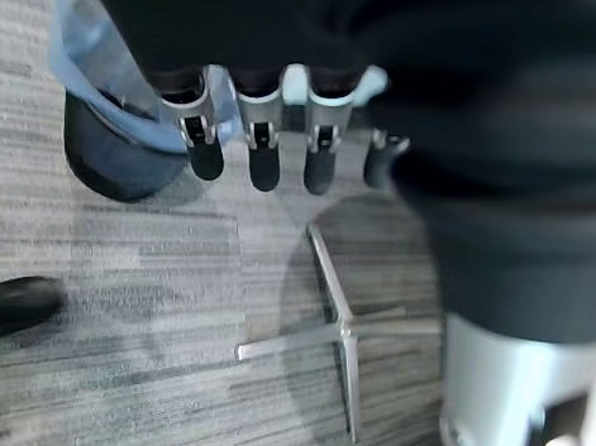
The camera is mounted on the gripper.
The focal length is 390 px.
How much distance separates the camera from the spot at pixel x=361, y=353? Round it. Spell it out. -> thirty-two inches
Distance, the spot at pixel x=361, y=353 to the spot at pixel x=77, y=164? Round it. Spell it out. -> twenty-four inches
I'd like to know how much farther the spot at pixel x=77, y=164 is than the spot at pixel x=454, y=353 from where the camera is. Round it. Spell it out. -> twenty-two inches
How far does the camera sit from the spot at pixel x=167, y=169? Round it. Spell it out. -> twenty-four inches
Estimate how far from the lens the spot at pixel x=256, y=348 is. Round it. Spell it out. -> twenty-seven inches
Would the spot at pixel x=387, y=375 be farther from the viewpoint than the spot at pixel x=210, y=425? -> yep
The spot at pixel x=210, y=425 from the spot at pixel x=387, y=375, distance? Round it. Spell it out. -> sixteen inches
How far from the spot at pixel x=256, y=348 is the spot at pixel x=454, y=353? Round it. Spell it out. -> twenty-six inches
